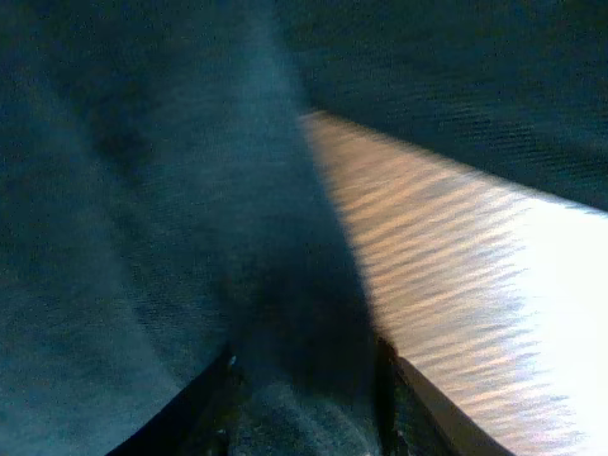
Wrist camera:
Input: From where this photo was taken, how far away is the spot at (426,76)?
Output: 0.075 m
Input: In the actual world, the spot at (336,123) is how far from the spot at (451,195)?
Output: 0.027 m
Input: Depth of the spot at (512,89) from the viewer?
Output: 0.073 m
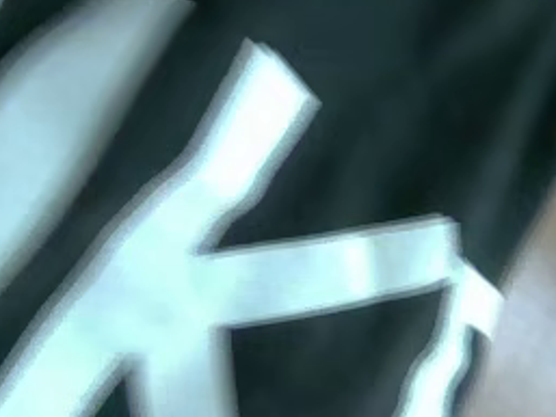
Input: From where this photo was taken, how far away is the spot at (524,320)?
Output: 0.268 m
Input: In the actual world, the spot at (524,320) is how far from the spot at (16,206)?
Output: 0.216 m
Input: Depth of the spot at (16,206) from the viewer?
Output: 0.103 m
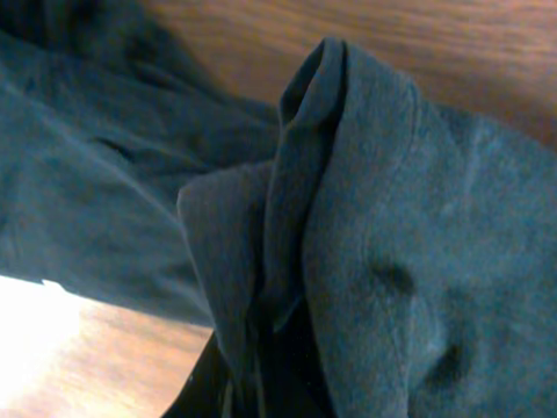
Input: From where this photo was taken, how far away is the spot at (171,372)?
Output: 0.234 m
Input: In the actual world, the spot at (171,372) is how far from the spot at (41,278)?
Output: 0.099 m
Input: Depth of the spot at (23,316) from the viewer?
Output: 0.239 m
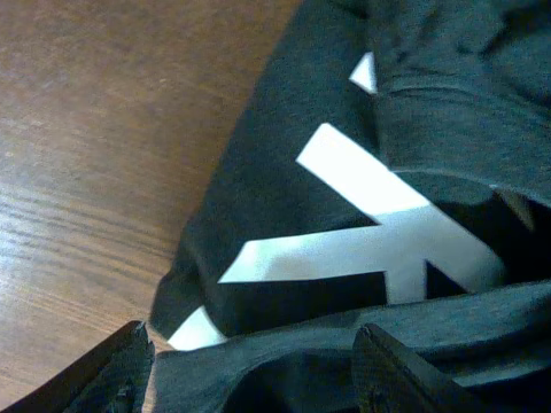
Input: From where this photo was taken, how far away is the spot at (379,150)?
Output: 0.117 m
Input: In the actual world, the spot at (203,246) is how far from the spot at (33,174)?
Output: 0.098 m
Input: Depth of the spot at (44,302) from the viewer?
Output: 0.177 m
